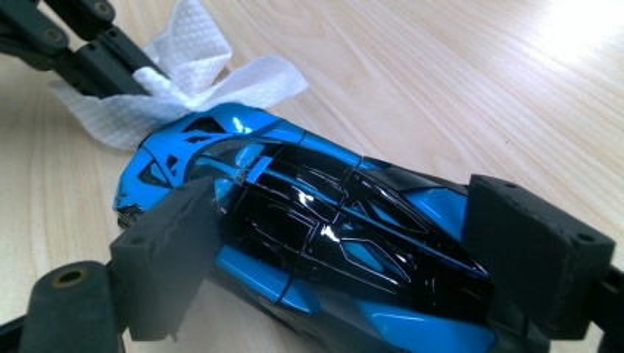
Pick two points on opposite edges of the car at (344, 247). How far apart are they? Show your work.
True size ≈ 13.2 cm
Endpoints: (128, 166), (489, 302)
Size in the image = √((489 − 128)² + (302 − 166)²) = 386 px
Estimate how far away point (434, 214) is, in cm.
10.5
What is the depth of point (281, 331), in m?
0.11
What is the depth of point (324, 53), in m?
0.20
